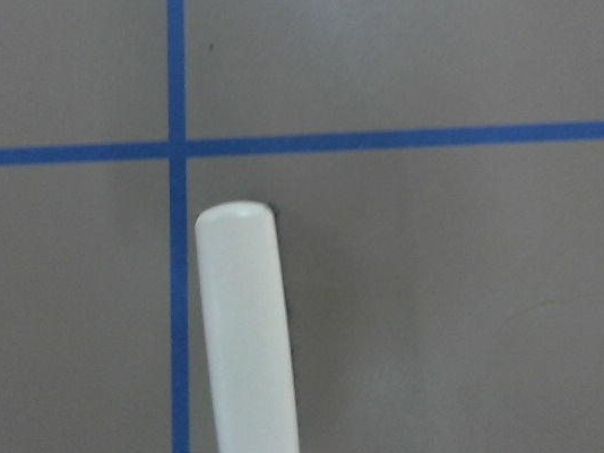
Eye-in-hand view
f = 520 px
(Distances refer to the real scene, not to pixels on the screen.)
the point at (426,219) to the point at (34,323) dist: 9.5 in
distance from camera to the point at (105,400): 12.3 in
range the point at (531,398) to the point at (105,400): 9.8 in
est. distance the point at (385,341) to the point at (503,427): 3.3 in
the point at (426,219) depth (from camera): 12.2 in
